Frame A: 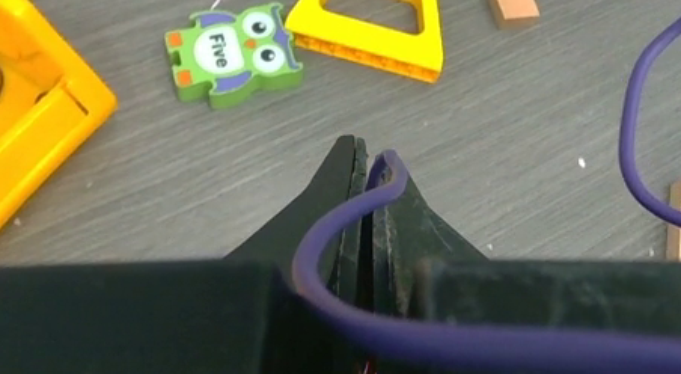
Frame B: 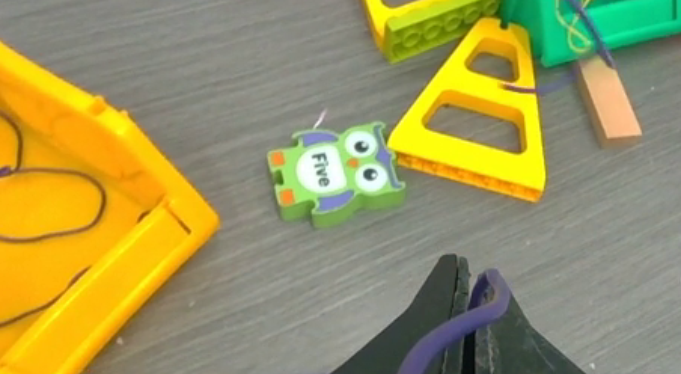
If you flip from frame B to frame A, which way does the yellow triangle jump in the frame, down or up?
Up.
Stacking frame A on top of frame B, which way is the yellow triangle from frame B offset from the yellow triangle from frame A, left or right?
Right.
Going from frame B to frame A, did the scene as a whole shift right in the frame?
No.
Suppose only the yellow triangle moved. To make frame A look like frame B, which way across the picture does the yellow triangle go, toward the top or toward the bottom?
Toward the bottom.
